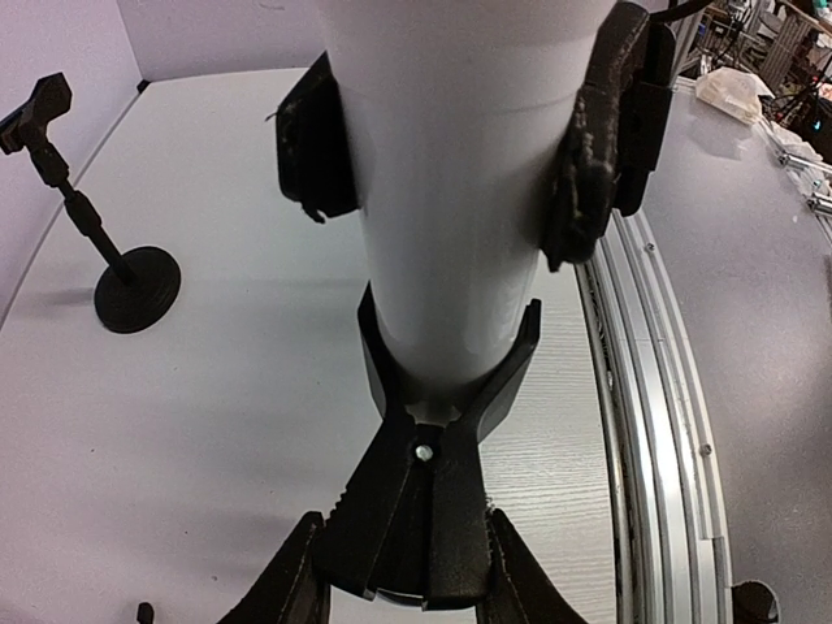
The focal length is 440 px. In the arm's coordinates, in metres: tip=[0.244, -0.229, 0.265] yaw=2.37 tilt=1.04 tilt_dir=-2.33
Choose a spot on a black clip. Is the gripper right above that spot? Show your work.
Black clip: at (423, 481)
Going straight down, the gripper lands at: (402, 533)
Offset right in the image ≈ 0.005 m
Offset up in the image ≈ 0.009 m
Image right, in the arm's axes = (cos(yaw), sin(yaw)) = (cos(2.37), sin(2.37)) = (-0.717, 0.697)
Image up, in the arm's axes = (-sin(yaw), cos(yaw)) = (-0.697, -0.717)
Move = offset right * image right + offset up * image up = 0.005 * (-0.717, 0.697) + 0.009 * (-0.697, -0.717) = (-0.010, -0.003) m
Goal = tip + move = (0.244, -0.229) + (-0.010, -0.003) = (0.234, -0.232) m
Length of the move = sqrt((-0.010)^2 + (-0.003)^2) = 0.010 m
Lined up (within 0.02 m)? 0.010 < 0.02, so yes
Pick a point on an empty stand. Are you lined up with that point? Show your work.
Empty stand: at (130, 280)
Going straight down, the gripper lands at: (402, 533)
Offset right in the image ≈ -0.301 m
Offset up in the image ≈ 0.247 m
Image right, in the arm's axes = (cos(yaw), sin(yaw)) = (cos(2.37), sin(2.37)) = (-0.717, 0.697)
Image up, in the arm's axes = (-sin(yaw), cos(yaw)) = (-0.697, -0.717)
Move = offset right * image right + offset up * image up = -0.301 * (-0.717, 0.697) + 0.247 * (-0.697, -0.717) = (0.044, -0.387) m
Goal = tip + move = (0.244, -0.229) + (0.044, -0.387) = (0.288, -0.616) m
Length of the move = sqrt(0.044^2 + (-0.387)^2) = 0.389 m
Lined up (within 0.02 m)? 0.389 >= 0.02, so no
